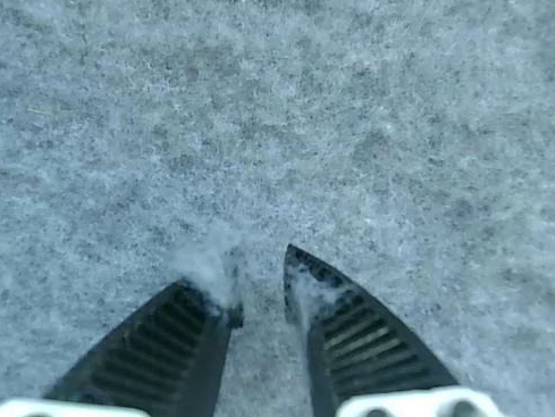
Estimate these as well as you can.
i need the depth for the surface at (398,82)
13.4 centimetres

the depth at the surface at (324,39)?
13.4 centimetres

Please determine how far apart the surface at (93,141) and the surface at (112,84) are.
1.6 centimetres

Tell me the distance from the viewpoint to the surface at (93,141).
13.3 centimetres

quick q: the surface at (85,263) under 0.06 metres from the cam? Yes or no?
no

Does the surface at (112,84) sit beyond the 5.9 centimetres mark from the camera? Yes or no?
yes

